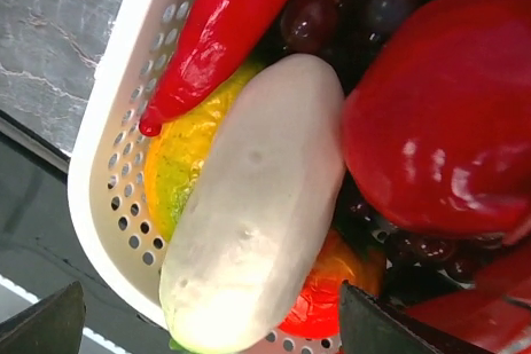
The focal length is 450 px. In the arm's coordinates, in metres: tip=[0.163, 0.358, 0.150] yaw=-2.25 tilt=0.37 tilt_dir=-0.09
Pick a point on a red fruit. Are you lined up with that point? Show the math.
Red fruit: pixel (465, 99)
Going straight down, the gripper lands at: (220, 263)
Gap right in the image: about 0.065 m
Gap up in the image: about 0.065 m
Image right, in the arm's axes = (cos(yaw), sin(yaw)) = (cos(-2.25), sin(-2.25)) = (-0.628, -0.778)
Image up, in the arm's axes = (-sin(yaw), cos(yaw)) = (0.778, -0.628)
Move = gap right * image right + gap up * image up = 0.065 * (-0.628, -0.778) + 0.065 * (0.778, -0.628) = (0.010, -0.091) m
Goal = tip + move = (0.163, 0.358) + (0.010, -0.091) = (0.173, 0.267) m
Distance to move = sqrt(0.010^2 + (-0.091)^2) = 0.092 m
Lined up (within 0.02 m)? 0.092 >= 0.02, so no
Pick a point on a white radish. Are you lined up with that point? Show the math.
White radish: pixel (247, 202)
Going straight down, the gripper lands at: (220, 263)
Gap right in the image: about 0.008 m
Gap up in the image: about 0.022 m
Image right, in the arm's axes = (cos(yaw), sin(yaw)) = (cos(-2.25), sin(-2.25)) = (-0.628, -0.778)
Image up, in the arm's axes = (-sin(yaw), cos(yaw)) = (0.778, -0.628)
Move = gap right * image right + gap up * image up = 0.008 * (-0.628, -0.778) + 0.022 * (0.778, -0.628) = (0.012, -0.020) m
Goal = tip + move = (0.163, 0.358) + (0.012, -0.020) = (0.175, 0.338) m
Distance to move = sqrt(0.012^2 + (-0.020)^2) = 0.023 m
Lined up (within 0.02 m)? 0.023 >= 0.02, so no
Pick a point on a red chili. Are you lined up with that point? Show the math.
Red chili: pixel (216, 29)
Going straight down, the gripper lands at: (220, 263)
Gap right in the image: about -0.008 m
Gap up in the image: about 0.075 m
Image right, in the arm's axes = (cos(yaw), sin(yaw)) = (cos(-2.25), sin(-2.25)) = (-0.628, -0.778)
Image up, in the arm's axes = (-sin(yaw), cos(yaw)) = (0.778, -0.628)
Move = gap right * image right + gap up * image up = -0.008 * (-0.628, -0.778) + 0.075 * (0.778, -0.628) = (0.063, -0.041) m
Goal = tip + move = (0.163, 0.358) + (0.063, -0.041) = (0.226, 0.317) m
Distance to move = sqrt(0.063^2 + (-0.041)^2) = 0.075 m
Lined up (within 0.02 m)? 0.075 >= 0.02, so no
